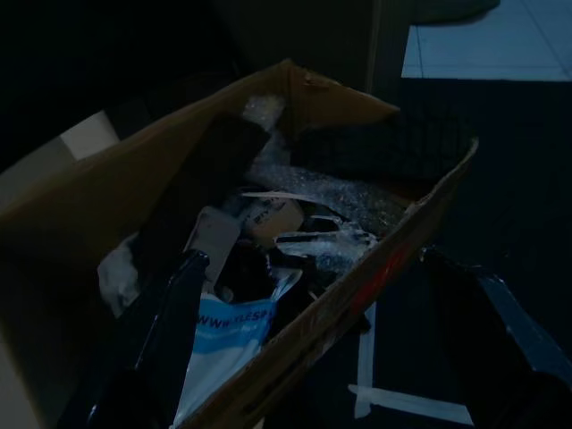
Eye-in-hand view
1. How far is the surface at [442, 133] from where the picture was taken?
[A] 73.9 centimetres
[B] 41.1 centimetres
B
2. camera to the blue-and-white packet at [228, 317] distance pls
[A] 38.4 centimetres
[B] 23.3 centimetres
A
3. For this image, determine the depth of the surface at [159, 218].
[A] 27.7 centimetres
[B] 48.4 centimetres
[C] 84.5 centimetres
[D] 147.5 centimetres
B
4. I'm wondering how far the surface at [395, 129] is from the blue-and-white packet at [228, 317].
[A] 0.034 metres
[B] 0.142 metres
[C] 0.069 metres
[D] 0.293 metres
D
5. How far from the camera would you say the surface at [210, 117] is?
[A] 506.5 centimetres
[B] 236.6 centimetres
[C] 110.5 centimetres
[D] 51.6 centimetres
D
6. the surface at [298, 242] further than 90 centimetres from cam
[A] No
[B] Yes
A
